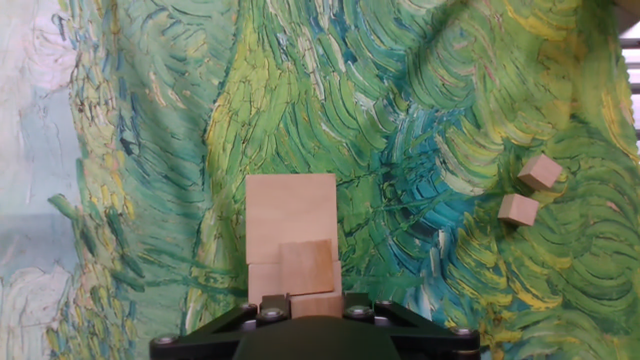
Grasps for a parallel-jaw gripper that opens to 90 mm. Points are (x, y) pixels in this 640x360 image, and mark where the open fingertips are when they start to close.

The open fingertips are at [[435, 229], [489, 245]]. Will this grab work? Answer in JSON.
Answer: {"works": false, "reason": "misses"}

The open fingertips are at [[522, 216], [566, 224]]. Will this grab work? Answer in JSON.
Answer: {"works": false, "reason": "finger_hits_object"}

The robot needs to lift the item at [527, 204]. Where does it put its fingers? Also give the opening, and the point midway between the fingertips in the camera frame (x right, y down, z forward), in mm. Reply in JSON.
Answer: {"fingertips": [[489, 201], [539, 219]], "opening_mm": 43, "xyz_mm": [154, 28, 366]}

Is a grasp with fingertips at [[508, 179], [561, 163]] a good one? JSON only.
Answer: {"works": true}

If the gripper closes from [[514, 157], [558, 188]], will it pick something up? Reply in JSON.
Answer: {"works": true}

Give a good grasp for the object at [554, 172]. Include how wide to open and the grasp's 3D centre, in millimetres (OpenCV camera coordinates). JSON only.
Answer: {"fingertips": [[514, 156], [556, 189]], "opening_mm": 43, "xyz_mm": [174, -2, 370]}

